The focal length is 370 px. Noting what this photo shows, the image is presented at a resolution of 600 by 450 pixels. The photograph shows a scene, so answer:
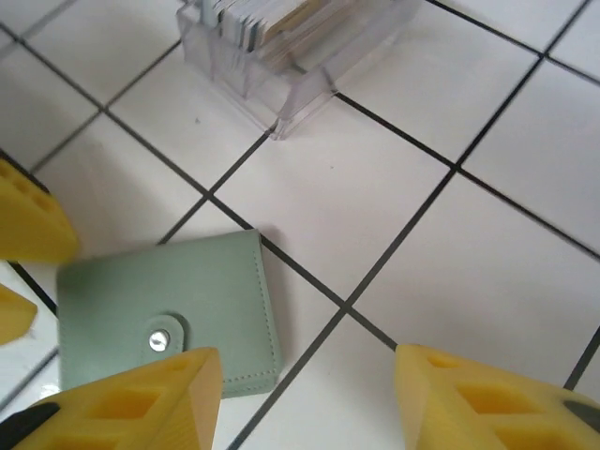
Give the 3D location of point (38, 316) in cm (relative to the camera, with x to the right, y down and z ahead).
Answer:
(-13.9, 4.7, 19.6)

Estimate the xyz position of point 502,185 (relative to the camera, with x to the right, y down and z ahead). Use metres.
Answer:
(0.112, -0.024, 0.202)

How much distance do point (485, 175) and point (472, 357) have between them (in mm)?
98

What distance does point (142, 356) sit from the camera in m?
0.17

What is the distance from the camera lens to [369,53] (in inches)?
9.42

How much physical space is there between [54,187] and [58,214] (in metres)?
0.03

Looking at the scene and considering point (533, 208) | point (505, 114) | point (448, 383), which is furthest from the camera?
point (505, 114)

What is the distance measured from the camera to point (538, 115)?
0.705 feet

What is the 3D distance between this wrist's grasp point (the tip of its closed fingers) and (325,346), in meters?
0.09

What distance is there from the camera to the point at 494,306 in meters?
0.18

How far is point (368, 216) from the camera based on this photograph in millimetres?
202

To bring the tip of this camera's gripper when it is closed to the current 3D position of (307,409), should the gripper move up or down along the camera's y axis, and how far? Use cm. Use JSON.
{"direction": "down", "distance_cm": 4.9}

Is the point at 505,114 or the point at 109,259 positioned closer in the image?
the point at 109,259

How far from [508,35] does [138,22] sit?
10.01 inches

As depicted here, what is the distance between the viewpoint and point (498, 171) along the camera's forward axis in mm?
205

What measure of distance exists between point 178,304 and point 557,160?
21.8 cm

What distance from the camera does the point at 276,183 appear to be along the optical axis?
0.698ft

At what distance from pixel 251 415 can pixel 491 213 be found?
0.16 meters

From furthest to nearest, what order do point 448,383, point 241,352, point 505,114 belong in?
1. point 505,114
2. point 241,352
3. point 448,383

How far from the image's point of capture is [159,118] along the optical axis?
0.23 metres

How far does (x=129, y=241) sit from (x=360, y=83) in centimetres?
16.8

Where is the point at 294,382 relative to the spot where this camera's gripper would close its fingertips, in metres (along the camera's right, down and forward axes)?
(-0.004, 0.039, 0.083)

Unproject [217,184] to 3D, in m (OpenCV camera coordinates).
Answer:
(-0.048, -0.026, 0.215)

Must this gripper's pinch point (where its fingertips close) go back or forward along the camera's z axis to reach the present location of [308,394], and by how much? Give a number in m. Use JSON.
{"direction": "forward", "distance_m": 0.081}

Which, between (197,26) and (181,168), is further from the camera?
(181,168)

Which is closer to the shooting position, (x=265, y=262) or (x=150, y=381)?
(x=150, y=381)

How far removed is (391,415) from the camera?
0.17 m
